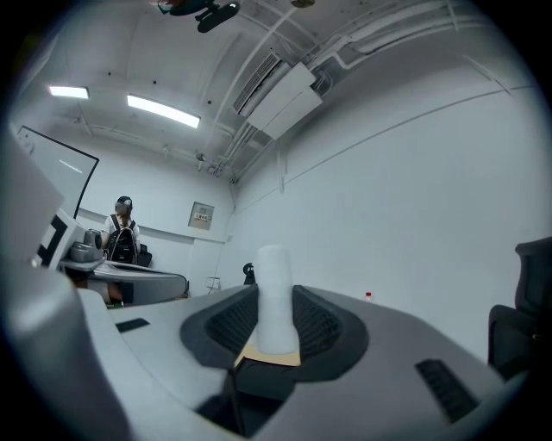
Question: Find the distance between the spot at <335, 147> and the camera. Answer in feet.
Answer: 3.9 ft.

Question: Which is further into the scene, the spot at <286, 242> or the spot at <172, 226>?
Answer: The spot at <172, 226>.

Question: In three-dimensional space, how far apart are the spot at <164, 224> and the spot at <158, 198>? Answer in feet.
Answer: 1.9 ft.

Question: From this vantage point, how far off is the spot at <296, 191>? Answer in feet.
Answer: 4.9 ft.

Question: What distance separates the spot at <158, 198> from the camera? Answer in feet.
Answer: 7.1 ft.

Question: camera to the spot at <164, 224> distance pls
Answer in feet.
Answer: 7.2 ft.

